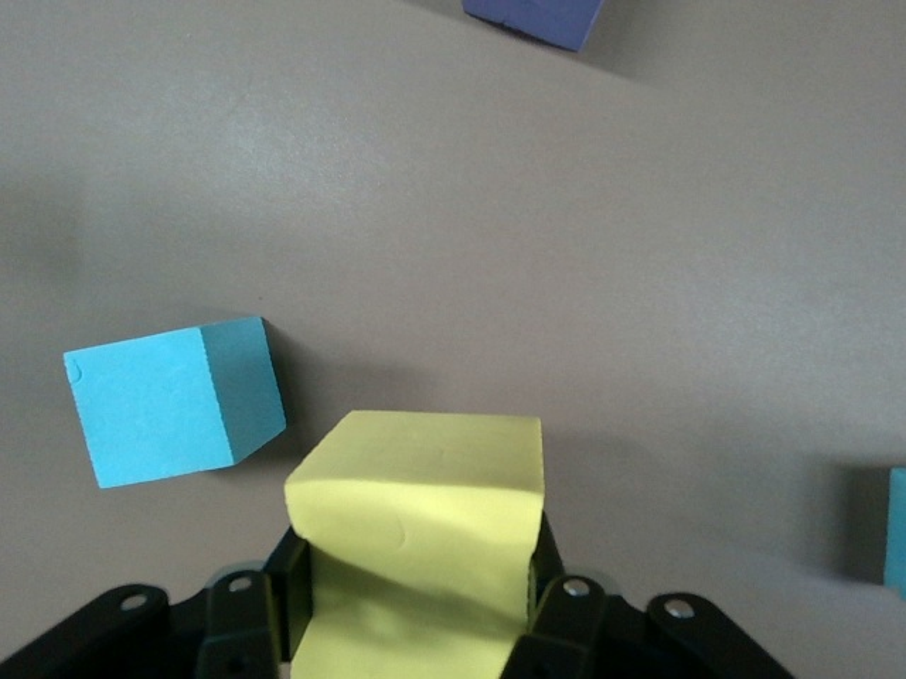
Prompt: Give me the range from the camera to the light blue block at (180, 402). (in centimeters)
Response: Approx. 22.2 cm.

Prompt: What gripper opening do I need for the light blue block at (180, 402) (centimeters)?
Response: Approx. 5.8 cm.

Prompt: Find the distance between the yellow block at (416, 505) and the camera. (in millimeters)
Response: Approx. 126 mm.

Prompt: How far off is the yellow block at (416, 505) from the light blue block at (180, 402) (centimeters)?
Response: Approx. 14.2 cm.

